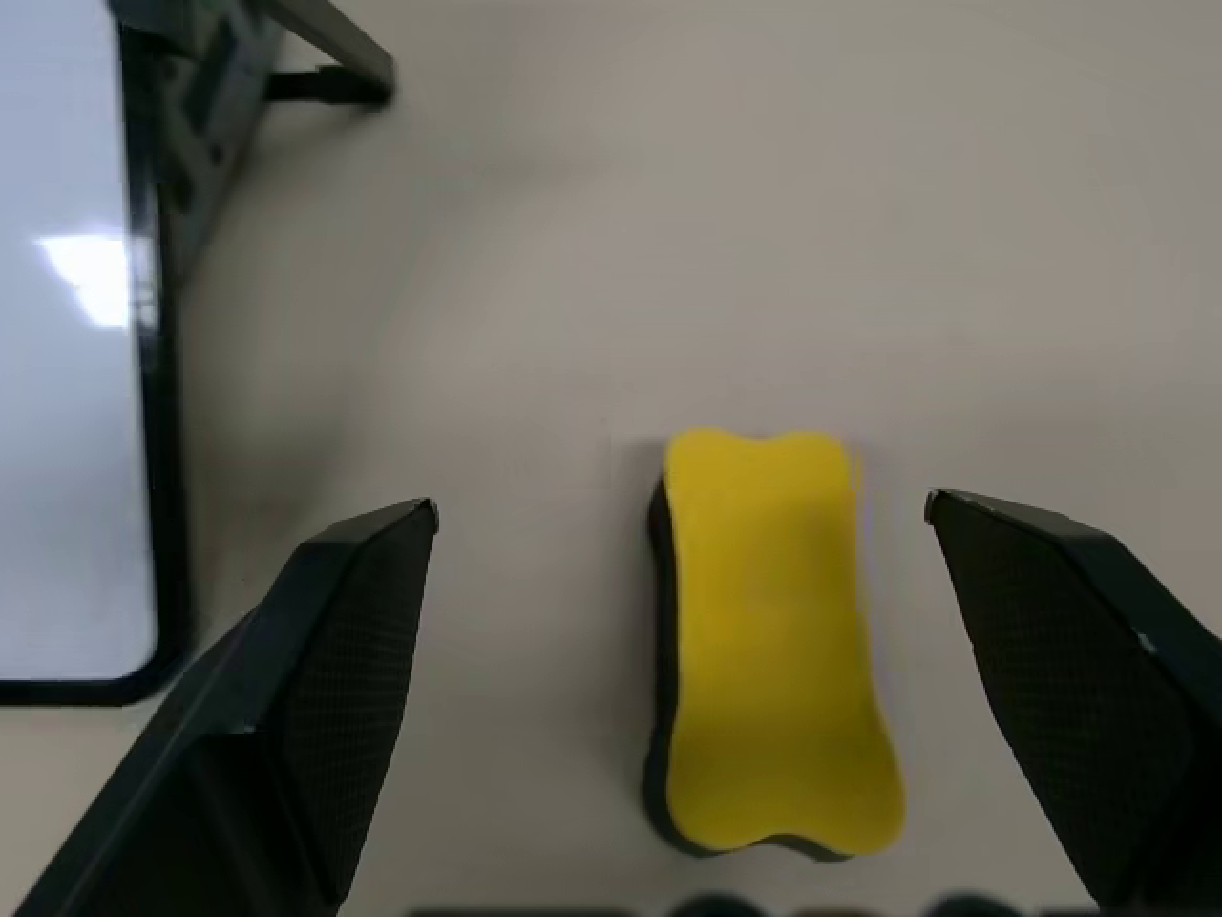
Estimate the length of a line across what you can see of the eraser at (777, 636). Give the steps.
True size ≈ 7.1 cm
Endpoints: (773, 844), (781, 435)
Apparent size = √((781 - 773)² + (844 - 435)²) = 409 px
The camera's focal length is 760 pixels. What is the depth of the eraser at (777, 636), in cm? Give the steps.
Distance = focal length · true size / apparent size = 760 · 7.1 / 409 = 13.2 cm
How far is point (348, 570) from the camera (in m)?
0.073
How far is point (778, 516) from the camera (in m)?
0.139
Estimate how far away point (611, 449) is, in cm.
16.4
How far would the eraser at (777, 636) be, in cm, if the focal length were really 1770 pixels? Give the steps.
Distance = focal length · true size / apparent size = 1770 · 7.1 / 409 = 30.7 cm
